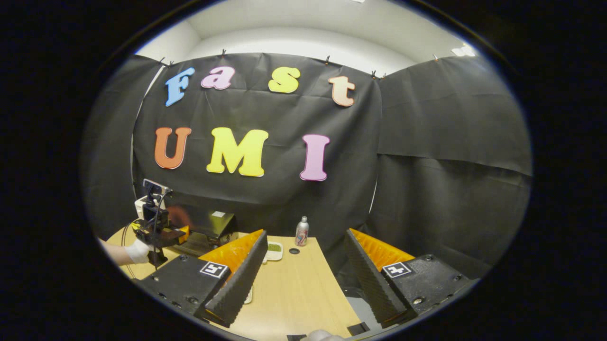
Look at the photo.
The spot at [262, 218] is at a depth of 0.84 meters.
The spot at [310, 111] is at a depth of 0.83 meters.
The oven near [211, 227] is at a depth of 0.46 meters.
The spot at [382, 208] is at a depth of 0.78 meters.
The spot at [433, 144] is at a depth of 0.51 meters.
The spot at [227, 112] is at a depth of 0.77 meters.
